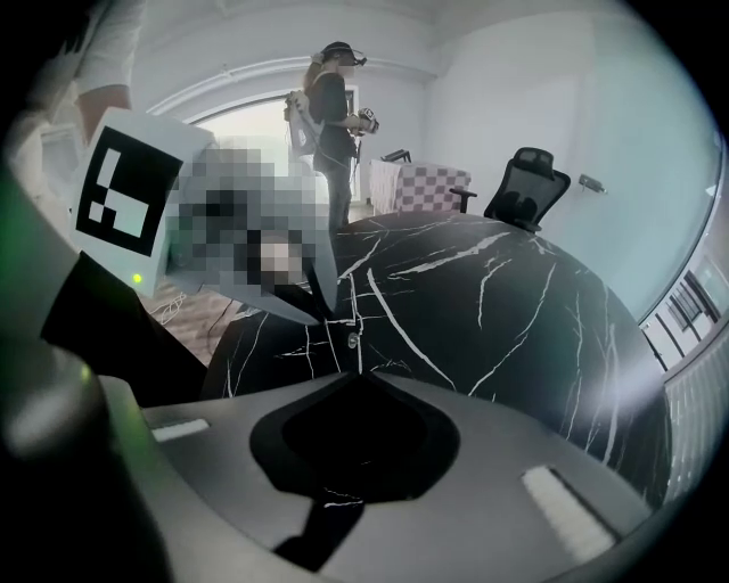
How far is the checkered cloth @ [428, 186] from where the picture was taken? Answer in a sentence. The picture puts the checkered cloth @ [428, 186] at a depth of 114.7 centimeters.
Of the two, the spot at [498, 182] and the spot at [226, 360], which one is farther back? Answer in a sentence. Depth comparison of the spot at [498, 182] and the spot at [226, 360]: the farther is the spot at [498, 182].
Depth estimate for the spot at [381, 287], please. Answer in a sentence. The picture puts the spot at [381, 287] at a depth of 22.4 centimeters.
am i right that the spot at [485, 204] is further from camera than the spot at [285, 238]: yes
